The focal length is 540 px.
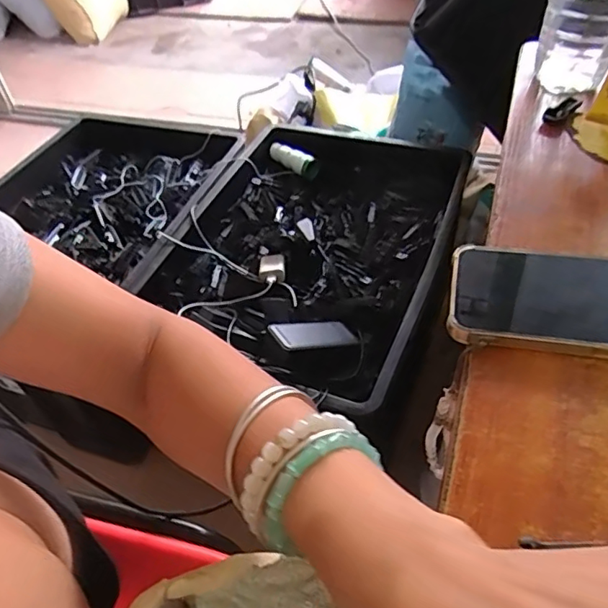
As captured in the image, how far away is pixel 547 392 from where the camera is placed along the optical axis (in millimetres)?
311

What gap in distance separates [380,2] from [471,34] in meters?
1.75

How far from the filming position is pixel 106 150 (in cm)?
119.4

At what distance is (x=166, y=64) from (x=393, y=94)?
118.1cm

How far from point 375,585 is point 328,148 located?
99.8 cm

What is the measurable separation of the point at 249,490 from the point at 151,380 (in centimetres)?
8.8

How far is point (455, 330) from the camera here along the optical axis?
1.108 feet

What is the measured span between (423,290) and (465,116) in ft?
1.56

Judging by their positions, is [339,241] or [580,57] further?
[339,241]

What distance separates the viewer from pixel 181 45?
2.29 m

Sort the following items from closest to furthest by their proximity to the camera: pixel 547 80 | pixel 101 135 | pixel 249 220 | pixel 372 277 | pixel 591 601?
pixel 591 601, pixel 547 80, pixel 372 277, pixel 249 220, pixel 101 135

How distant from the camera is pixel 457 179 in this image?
934 mm

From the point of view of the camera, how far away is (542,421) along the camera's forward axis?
0.976 feet

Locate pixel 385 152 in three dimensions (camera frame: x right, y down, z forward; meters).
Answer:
(0.153, -0.281, 1.039)

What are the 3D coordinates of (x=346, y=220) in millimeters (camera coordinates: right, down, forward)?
(76, -144, 972)

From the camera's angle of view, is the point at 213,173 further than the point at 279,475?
Yes

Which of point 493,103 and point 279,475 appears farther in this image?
point 493,103

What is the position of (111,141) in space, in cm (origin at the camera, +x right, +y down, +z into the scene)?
(-41.5, -34.5, 119.1)

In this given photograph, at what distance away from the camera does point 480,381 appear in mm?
317

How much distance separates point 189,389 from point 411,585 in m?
0.14

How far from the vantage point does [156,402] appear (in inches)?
10.80

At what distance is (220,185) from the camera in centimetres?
103.0

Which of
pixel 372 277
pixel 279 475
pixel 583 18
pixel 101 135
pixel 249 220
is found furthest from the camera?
pixel 101 135
